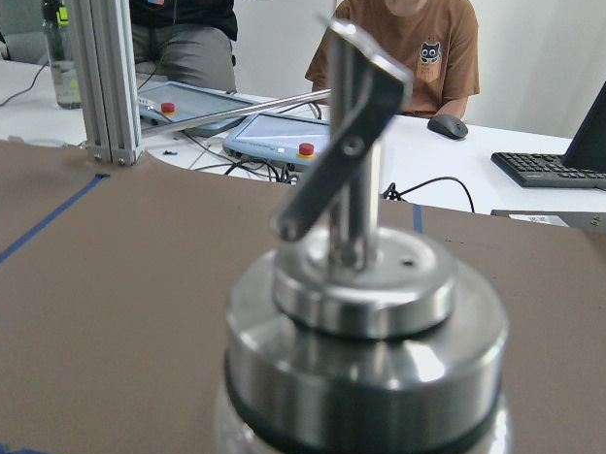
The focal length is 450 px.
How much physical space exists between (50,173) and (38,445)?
0.383m

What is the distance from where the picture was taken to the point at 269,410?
0.483 ft

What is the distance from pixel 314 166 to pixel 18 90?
48.97 inches

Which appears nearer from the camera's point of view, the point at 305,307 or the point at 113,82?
the point at 305,307

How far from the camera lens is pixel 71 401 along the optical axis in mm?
303

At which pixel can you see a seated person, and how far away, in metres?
(401, 43), 1.402 metres

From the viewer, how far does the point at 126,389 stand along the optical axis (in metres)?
0.314

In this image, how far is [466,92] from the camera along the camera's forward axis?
4.700 ft

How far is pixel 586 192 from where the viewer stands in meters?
0.897

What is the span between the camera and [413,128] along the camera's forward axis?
1.130 meters

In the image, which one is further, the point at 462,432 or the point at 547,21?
the point at 547,21

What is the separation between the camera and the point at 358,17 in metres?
1.418

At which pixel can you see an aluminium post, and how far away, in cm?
(106, 77), 52.8 cm

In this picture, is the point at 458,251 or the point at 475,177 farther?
the point at 475,177

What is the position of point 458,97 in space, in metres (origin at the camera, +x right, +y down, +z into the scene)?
(0.500, -0.416, 1.438)

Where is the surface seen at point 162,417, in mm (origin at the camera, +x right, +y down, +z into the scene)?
(-93, 127, 299)

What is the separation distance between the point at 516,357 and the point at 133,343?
0.311 m

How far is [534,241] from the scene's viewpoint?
0.532m

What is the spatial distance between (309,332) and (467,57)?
4.777ft
